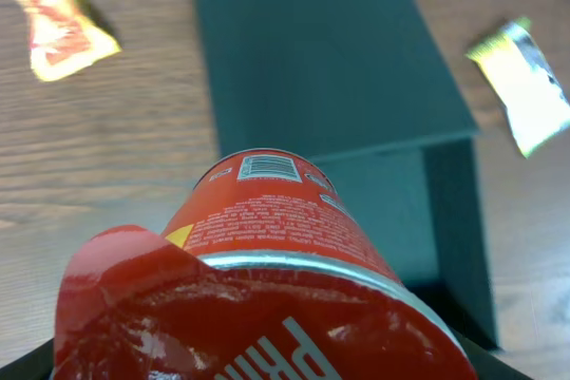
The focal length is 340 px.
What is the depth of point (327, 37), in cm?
29.6
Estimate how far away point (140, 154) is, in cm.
32.0
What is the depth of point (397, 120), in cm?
26.1
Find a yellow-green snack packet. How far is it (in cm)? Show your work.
Location: (507, 54)
Edge pixels: (495, 33), (553, 134)
Apparent size = √((553 - 495)² + (134 - 33)²) = 116 px
True size ≈ 11.2 cm
Depth = focal length · true size / apparent size = 340 · 11.2 / 116 = 32.8 cm
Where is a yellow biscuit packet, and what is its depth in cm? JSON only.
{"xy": [71, 42], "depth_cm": 28.2}
